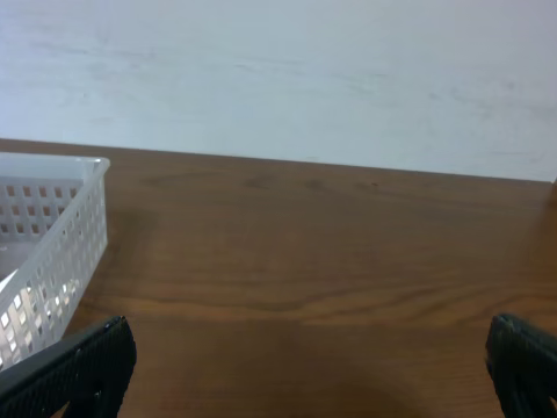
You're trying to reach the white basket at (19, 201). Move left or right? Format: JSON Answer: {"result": "left"}
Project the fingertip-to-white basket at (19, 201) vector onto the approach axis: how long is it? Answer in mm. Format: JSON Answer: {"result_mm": 245}
